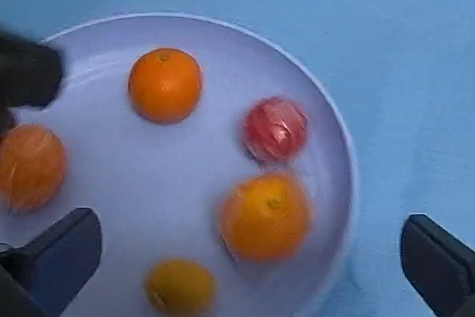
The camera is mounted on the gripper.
Prompt: Give me the range from the camera to the small orange at column 166, row 78. No need to be exact. Say it as you would aloud.
Response: twenty-seven centimetres

Prompt: Give me the range from the camera to the plate at column 154, row 182. No need to be exact. Say it as you would aloud.
Response: twenty-six centimetres

Prompt: Give me the range from the camera to the red fruit at column 275, row 125. No need to be exact. Say it as you would aloud.
Response: twenty-six centimetres

Prompt: the small orange at column 166, row 78, width
No need to be exact. Say it as you would aloud.
Response: four centimetres

Prompt: What's the minimum gripper opening that fits around the red fruit at column 275, row 125? No need to be exact. Say it as you would aloud.
Response: three centimetres

